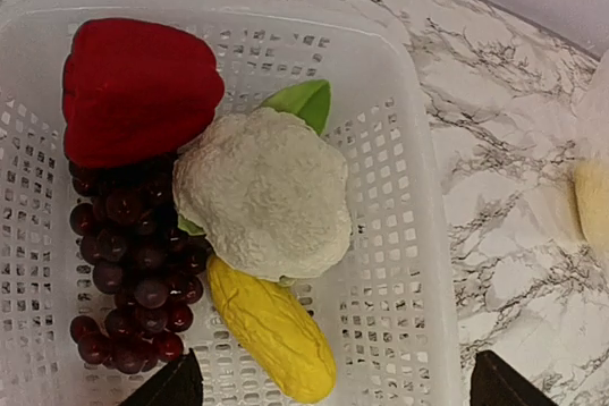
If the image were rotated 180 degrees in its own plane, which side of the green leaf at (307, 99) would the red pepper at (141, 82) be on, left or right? right
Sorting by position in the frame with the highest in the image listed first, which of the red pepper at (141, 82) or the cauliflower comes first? the red pepper
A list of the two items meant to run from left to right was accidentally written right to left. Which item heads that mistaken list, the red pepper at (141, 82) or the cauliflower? the cauliflower
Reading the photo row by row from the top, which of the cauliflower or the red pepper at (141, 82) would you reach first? the red pepper
